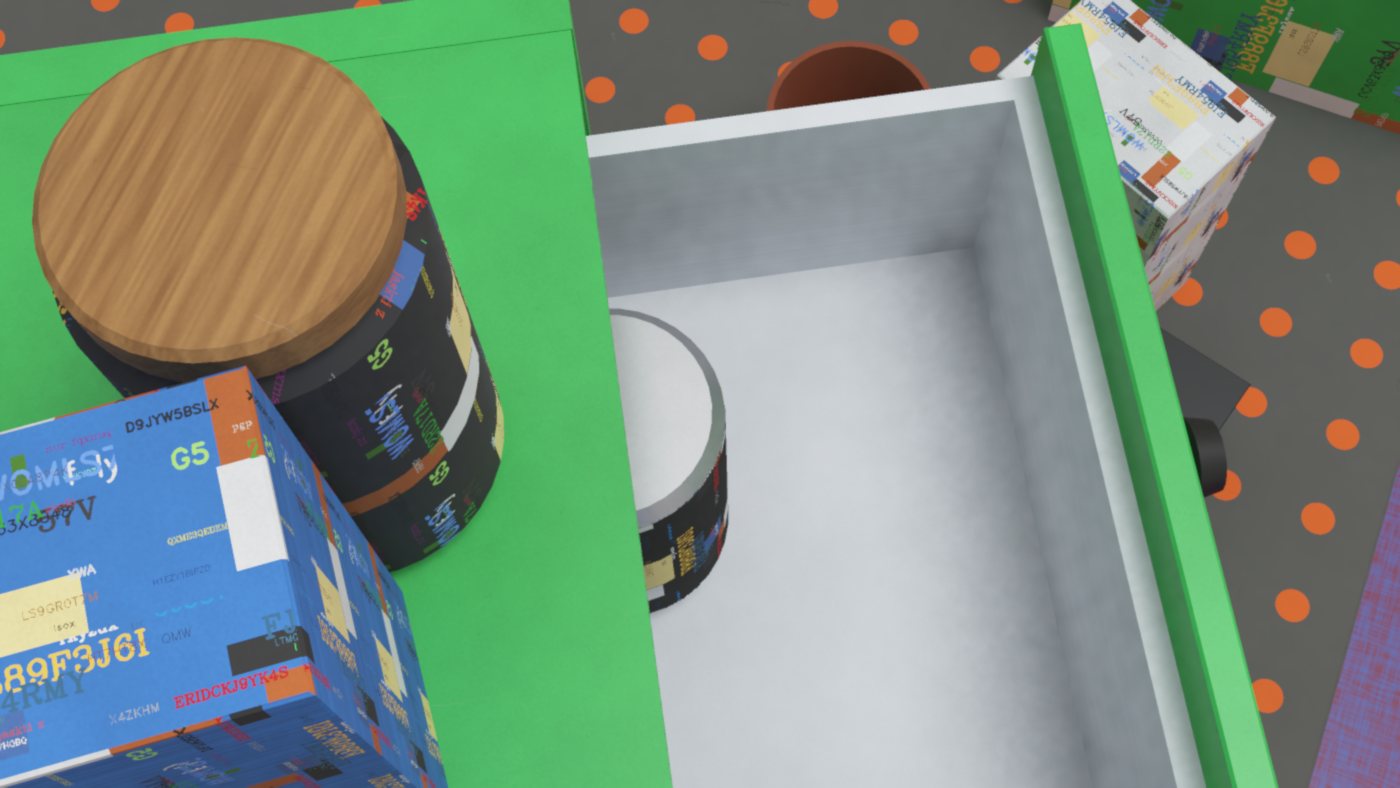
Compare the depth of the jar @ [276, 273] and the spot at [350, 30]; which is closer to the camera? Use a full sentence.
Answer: Of the two, the jar @ [276, 273] and the spot at [350, 30], the one nearest the camera is the jar @ [276, 273].
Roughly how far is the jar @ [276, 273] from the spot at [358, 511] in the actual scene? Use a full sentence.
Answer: The segment joining the jar @ [276, 273] and the spot at [358, 511] has a length of 0.095 metres.
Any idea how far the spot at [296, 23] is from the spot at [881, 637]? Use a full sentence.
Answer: The direct distance between the spot at [296, 23] and the spot at [881, 637] works out to 0.286 metres.
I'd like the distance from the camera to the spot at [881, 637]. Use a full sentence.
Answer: The estimated depth of the spot at [881, 637] from the camera is 0.626 metres.
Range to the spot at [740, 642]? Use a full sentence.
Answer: The spot at [740, 642] has a depth from the camera of 0.627 metres.
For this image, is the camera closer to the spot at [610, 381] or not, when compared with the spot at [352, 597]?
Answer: Nope.
